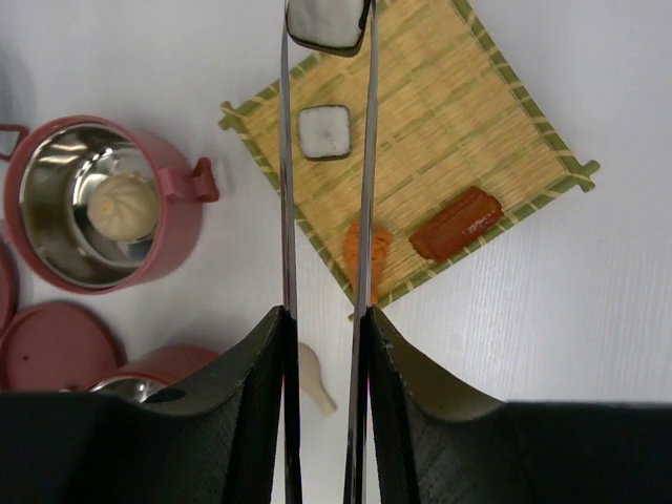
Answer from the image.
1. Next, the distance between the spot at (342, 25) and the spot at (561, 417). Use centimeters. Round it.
22 cm
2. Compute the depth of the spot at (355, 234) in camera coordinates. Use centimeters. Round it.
35 cm
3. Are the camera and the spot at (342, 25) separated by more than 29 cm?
no
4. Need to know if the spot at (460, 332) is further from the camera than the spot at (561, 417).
yes
